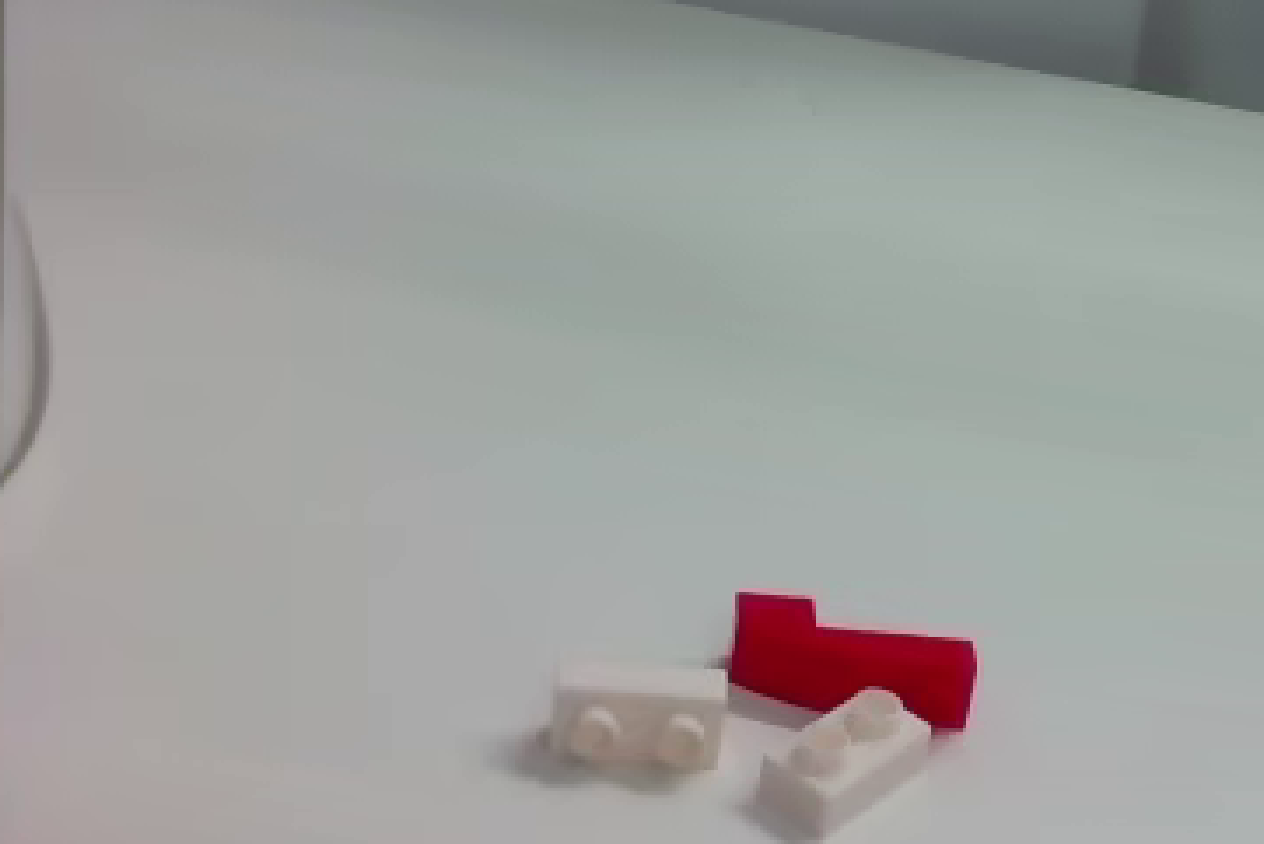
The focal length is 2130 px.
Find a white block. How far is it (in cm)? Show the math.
Position in the image: (617, 716)
Opposite edges: (556, 708), (720, 721)
Size in the image = sqrt((720 - 556)^2 + (721 - 708)^2) = 165 px
Physical size: about 3.0 cm
Distance from the camera = focal length * physical size / size in the image = 2130 * 3.0 / 165 = 38.7 cm
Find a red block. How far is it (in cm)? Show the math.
Position in the image: (789, 656)
Opposite edges: (735, 636), (973, 695)
Size in the image = sqrt((973 - 735)^2 + (695 - 636)^2) = 245 px
Physical size: about 4.7 cm
Distance from the camera = focal length * physical size / size in the image = 2130 * 4.7 / 245 = 40.9 cm
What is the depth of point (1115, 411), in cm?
54.9
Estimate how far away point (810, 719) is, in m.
0.411
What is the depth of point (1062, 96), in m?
0.772
